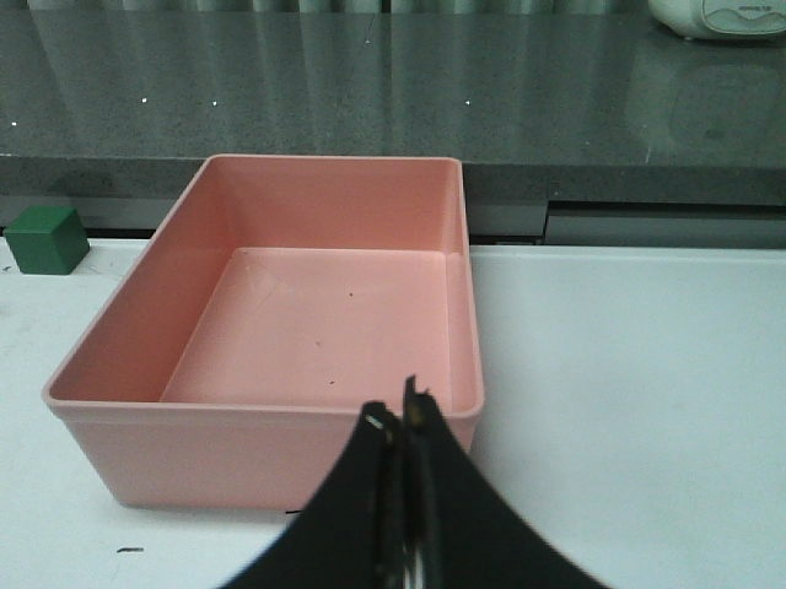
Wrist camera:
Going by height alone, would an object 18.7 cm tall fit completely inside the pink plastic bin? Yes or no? no
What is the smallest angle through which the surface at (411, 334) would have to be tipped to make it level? 1°
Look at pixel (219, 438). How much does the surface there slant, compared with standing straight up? 3°
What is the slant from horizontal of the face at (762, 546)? 0°
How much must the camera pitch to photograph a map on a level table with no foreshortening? 53°
